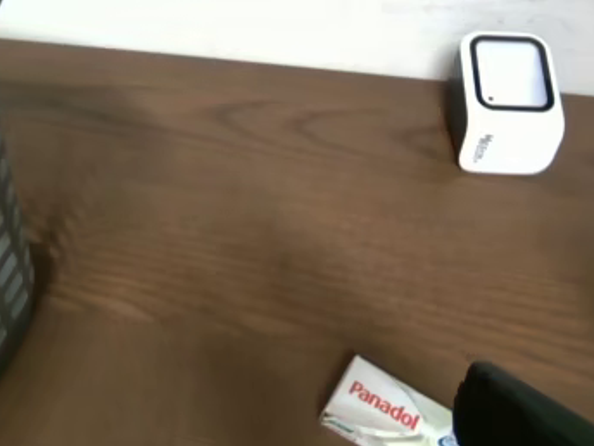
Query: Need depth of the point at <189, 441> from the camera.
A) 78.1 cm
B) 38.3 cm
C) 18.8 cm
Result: B
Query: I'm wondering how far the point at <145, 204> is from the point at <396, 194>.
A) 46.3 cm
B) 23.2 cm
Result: B
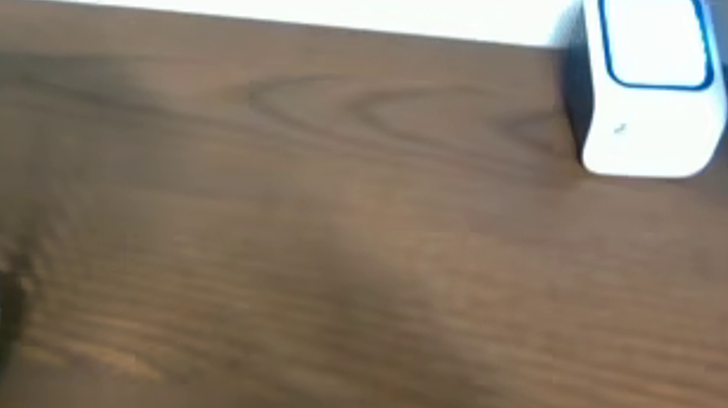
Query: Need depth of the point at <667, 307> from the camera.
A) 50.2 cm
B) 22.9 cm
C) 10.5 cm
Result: A
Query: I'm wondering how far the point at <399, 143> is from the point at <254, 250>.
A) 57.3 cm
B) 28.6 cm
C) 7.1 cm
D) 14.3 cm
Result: D
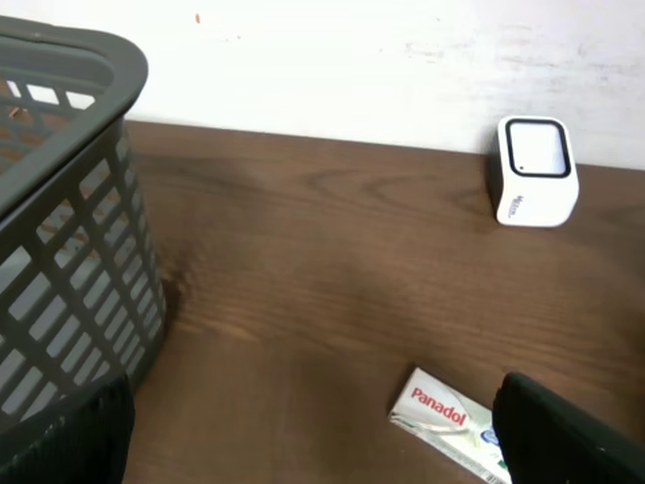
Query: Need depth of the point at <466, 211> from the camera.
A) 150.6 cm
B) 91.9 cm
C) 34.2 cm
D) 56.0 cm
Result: D
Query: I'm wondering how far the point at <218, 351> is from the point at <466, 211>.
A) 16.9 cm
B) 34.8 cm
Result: B
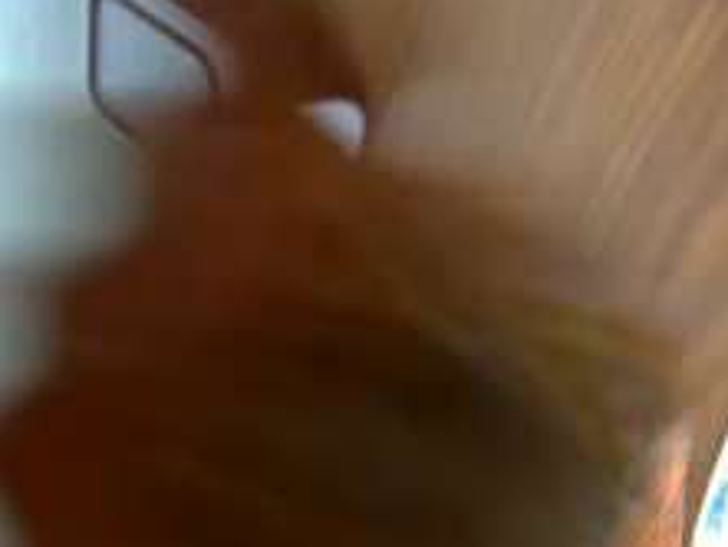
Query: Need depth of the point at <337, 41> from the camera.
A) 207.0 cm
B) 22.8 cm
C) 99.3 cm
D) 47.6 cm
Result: D
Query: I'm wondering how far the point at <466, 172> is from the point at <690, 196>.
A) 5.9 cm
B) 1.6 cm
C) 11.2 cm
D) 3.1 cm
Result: C
